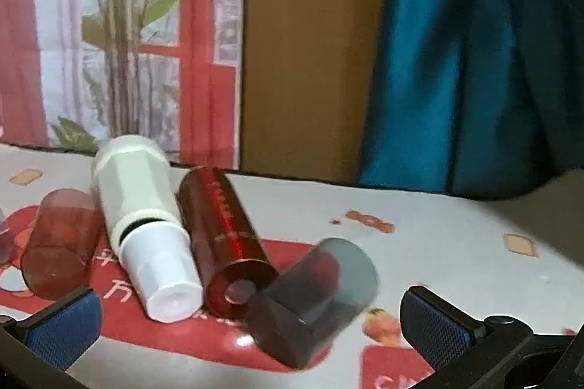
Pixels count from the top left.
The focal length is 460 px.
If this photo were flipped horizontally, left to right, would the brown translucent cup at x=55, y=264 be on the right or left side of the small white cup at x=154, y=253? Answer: Right
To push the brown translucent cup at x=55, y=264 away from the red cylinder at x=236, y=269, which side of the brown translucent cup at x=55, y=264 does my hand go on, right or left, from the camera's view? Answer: Right
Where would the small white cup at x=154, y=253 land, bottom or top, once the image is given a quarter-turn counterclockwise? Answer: Bottom
